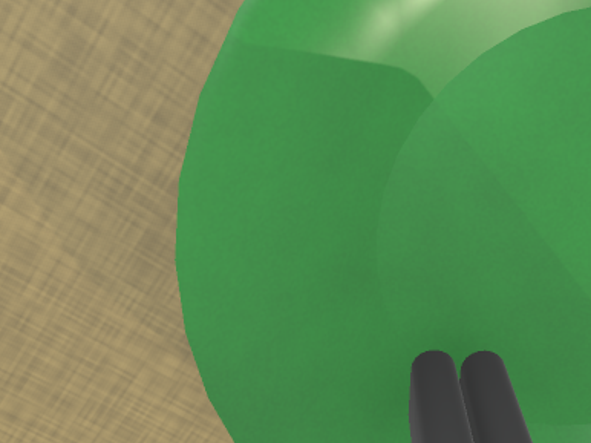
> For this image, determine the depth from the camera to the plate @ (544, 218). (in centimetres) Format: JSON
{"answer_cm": 13}
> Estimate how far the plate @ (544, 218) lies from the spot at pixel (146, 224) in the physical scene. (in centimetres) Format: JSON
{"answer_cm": 8}
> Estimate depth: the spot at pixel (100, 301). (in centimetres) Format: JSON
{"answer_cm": 14}
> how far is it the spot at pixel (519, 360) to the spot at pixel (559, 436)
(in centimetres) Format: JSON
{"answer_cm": 2}
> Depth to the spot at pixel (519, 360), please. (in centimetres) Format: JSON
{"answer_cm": 14}
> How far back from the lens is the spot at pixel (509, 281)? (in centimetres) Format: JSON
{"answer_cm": 13}
